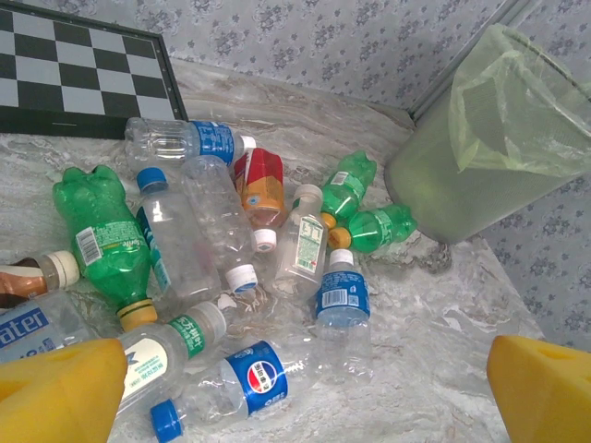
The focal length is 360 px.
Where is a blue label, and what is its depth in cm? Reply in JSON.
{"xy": [257, 366], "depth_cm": 32.0}
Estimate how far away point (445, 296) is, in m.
0.585
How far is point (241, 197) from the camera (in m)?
0.442
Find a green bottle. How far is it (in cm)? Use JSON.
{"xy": [112, 253], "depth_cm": 31.4}
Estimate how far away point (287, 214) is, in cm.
51.8
